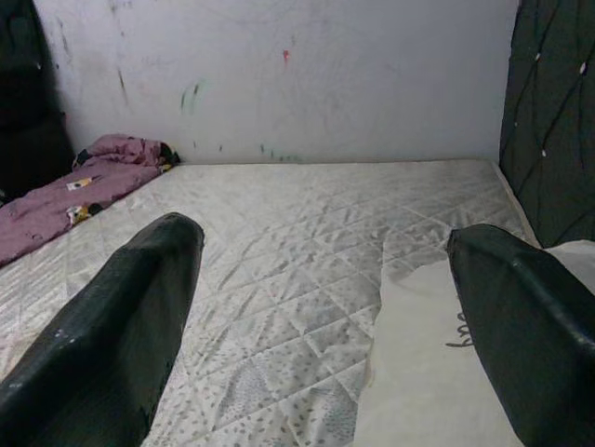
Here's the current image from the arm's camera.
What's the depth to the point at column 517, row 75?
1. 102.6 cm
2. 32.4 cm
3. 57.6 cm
1

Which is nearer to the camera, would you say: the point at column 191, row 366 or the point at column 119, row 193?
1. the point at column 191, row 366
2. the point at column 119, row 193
1

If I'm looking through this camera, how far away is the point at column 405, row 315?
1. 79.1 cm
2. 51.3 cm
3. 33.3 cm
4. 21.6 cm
2

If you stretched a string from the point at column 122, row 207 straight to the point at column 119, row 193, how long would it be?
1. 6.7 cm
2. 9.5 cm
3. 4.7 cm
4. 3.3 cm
2

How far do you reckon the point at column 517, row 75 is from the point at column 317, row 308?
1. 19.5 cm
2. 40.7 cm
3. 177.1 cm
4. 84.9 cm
4

